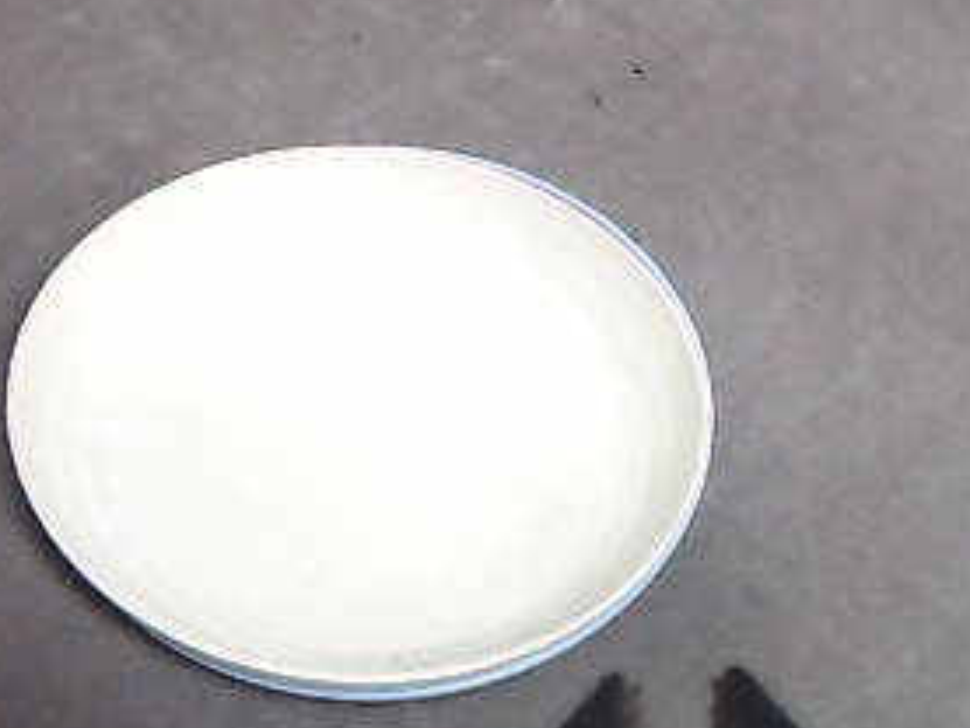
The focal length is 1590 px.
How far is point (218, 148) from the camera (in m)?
0.557
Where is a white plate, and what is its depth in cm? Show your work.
Position in the image: (358, 414)
Edge pixels: (8, 423), (712, 423)
Apparent size = 712 − 8 = 704 px
Physical size ≈ 21.1 cm
Distance from the camera = focal length × physical size ÷ apparent size = 1590 × 21.1 ÷ 704 = 47.7 cm
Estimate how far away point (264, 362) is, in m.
0.506
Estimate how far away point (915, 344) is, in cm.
55.3
